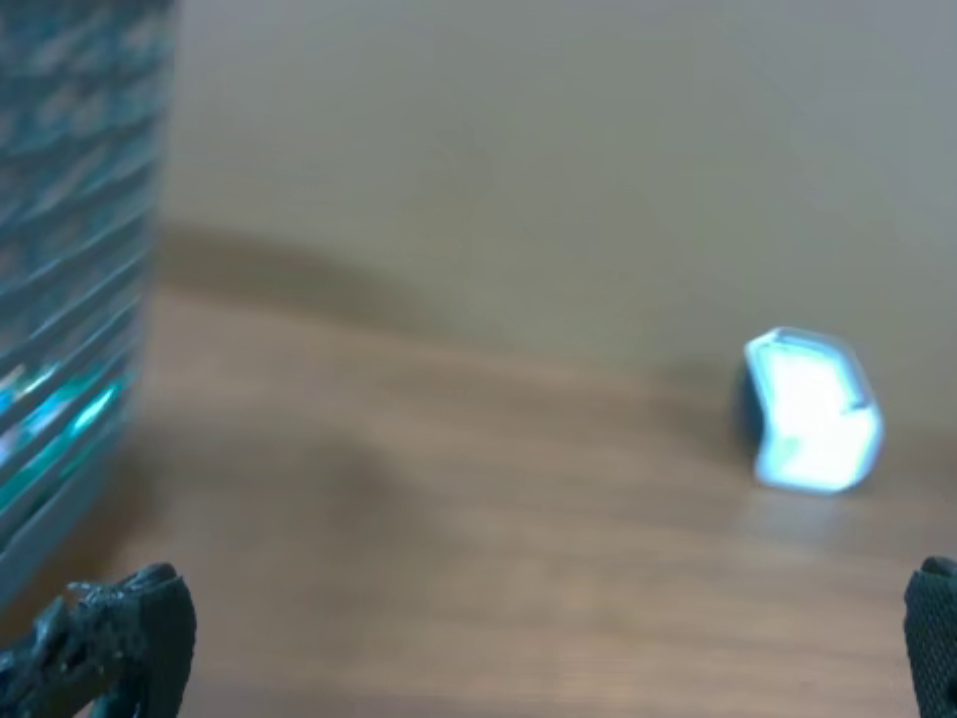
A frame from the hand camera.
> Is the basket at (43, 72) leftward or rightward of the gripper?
left
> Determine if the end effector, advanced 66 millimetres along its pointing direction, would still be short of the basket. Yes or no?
yes
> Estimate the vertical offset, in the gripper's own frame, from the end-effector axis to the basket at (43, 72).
up 65 millimetres
